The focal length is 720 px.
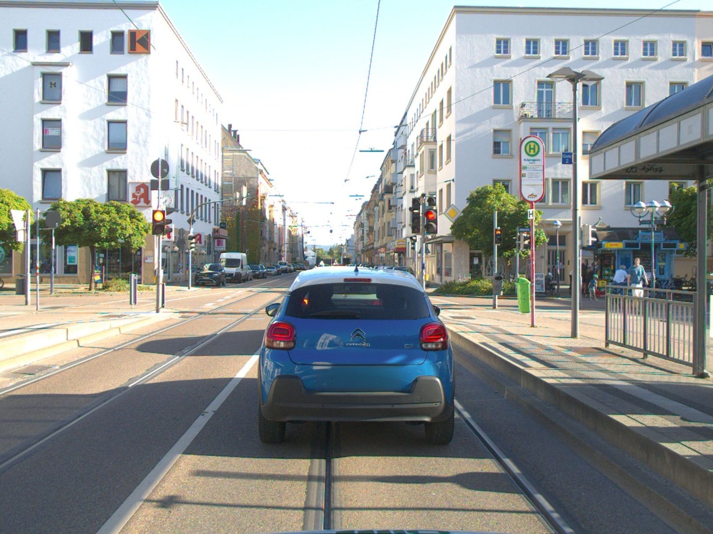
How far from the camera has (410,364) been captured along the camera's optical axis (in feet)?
19.1

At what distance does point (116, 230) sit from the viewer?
3729 centimetres

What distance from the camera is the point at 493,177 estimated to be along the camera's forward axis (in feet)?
159

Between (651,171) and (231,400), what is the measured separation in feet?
18.0

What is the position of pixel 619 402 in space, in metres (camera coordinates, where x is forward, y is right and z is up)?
(6.29, 2.29, -1.13)

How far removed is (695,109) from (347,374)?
3591 millimetres

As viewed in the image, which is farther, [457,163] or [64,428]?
[457,163]

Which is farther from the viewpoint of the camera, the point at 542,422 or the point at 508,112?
the point at 508,112

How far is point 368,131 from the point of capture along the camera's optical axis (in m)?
22.8

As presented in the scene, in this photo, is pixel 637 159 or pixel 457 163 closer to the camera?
pixel 637 159

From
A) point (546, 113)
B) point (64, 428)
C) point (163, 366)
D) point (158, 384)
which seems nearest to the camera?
point (64, 428)

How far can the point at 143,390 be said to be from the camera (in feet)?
28.9

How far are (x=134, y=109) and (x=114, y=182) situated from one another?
4820 millimetres

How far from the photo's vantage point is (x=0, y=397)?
838 cm

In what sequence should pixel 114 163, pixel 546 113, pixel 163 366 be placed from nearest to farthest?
pixel 163 366, pixel 114 163, pixel 546 113

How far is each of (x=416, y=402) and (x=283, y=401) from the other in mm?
1066

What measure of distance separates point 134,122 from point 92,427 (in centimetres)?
4398

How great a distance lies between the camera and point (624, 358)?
976 cm

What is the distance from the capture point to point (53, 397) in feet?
27.8

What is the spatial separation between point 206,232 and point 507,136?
101ft

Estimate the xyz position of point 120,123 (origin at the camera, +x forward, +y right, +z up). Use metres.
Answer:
(47.84, -15.74, 9.10)

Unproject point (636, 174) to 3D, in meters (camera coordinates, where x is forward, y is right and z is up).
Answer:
(8.42, 3.27, 1.03)

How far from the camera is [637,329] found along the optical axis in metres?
10.4
